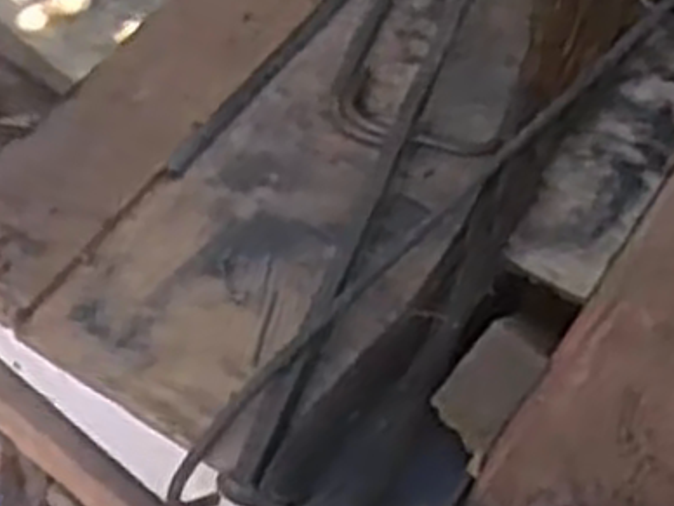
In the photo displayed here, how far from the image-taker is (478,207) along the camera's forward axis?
742mm

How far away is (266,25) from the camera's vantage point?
2.743ft

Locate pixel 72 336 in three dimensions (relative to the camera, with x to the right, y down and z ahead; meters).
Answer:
(-0.140, 0.044, 0.701)

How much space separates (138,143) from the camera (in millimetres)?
774

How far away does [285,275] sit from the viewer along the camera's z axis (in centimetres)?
72.8

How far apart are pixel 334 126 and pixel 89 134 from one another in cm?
14.5

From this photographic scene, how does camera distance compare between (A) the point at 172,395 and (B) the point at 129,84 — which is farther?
(B) the point at 129,84

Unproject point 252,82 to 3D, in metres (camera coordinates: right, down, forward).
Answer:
(-0.051, -0.103, 0.810)

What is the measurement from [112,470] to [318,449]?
0.209m

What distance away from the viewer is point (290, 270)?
730mm

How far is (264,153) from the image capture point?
0.786m

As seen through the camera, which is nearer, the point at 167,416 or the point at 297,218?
the point at 167,416

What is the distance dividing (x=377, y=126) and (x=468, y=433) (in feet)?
0.705

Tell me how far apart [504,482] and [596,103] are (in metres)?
0.279

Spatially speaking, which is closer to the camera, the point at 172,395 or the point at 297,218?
the point at 172,395

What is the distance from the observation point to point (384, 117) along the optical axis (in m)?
0.794

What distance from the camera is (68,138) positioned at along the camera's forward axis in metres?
0.771

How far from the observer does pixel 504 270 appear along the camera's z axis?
73.8 cm

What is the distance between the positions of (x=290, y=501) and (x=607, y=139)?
303mm

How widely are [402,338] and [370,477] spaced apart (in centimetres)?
8.0

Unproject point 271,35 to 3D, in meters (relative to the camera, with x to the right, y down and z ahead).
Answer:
(-0.040, -0.136, 0.832)
